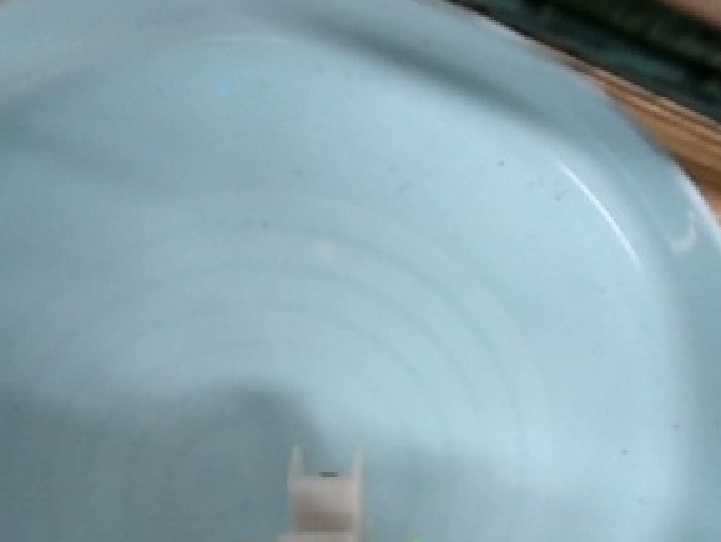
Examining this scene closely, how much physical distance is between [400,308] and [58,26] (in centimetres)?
6.9

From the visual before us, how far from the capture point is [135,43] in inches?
5.68

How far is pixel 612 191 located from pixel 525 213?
0.048 ft

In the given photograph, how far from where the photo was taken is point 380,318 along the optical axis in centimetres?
16.6

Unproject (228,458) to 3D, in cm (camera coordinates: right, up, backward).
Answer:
(-2.3, -3.3, -17.2)

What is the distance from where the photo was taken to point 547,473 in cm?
18.0

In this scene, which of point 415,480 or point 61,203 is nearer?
point 61,203

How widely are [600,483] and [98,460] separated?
0.305ft

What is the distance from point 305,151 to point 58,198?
0.128 ft

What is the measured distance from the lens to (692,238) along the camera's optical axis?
15.9cm

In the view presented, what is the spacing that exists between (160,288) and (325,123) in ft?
0.126

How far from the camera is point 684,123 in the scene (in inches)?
6.38

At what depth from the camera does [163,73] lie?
0.483 ft

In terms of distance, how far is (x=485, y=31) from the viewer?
142 mm

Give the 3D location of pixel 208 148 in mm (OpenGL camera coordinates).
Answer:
(-24, 19, -153)

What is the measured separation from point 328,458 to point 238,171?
55 mm

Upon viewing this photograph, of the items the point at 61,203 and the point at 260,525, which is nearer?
the point at 61,203

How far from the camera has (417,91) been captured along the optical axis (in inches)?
5.95

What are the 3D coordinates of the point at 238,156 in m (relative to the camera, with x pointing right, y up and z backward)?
(-0.019, 0.018, -0.154)

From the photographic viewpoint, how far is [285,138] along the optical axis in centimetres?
15.4

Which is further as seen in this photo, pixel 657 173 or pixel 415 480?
pixel 415 480
